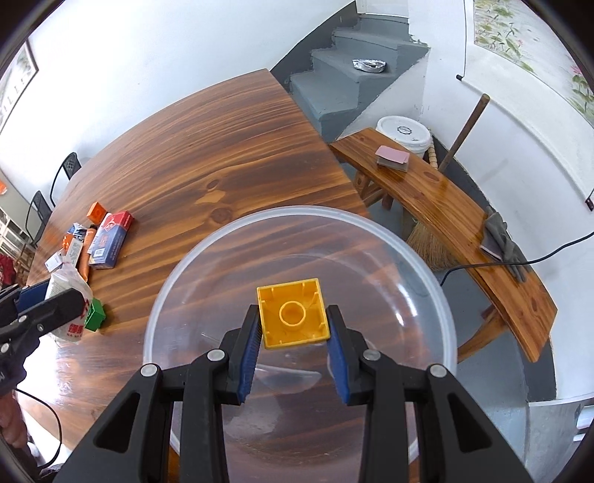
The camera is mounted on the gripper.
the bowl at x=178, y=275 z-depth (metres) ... 0.172
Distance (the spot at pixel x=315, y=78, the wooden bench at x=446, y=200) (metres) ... 1.437
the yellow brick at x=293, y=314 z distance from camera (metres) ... 0.114
